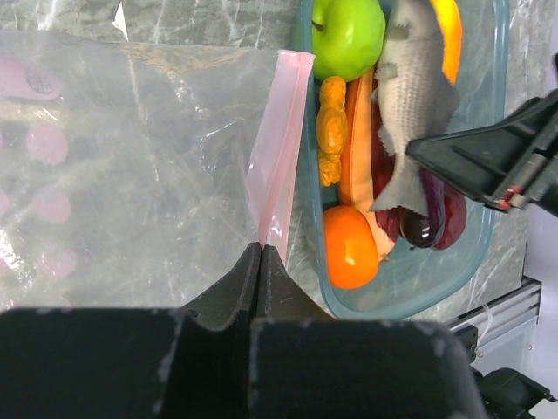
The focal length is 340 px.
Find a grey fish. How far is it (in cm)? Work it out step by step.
Pixel: (417, 99)
Edges: (379, 107), (456, 108)
Apparent span = √((456 − 379)² + (108 − 107)²) = 77 px
Actual span ≈ 7.0 cm
Distance = focal length × actual span / apparent span = 340 × 7.0 / 77 = 30.9 cm
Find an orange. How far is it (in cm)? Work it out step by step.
Pixel: (351, 252)
Edges: (346, 206), (356, 287)
Apparent span = √((356 − 346)² + (287 − 206)²) = 82 px
Actual span ≈ 8.1 cm
Distance = focal length × actual span / apparent span = 340 × 8.1 / 82 = 33.6 cm
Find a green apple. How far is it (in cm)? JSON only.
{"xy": [347, 26], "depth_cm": 27.4}
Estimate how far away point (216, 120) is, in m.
0.316
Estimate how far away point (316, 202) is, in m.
0.290
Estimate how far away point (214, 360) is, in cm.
4.9
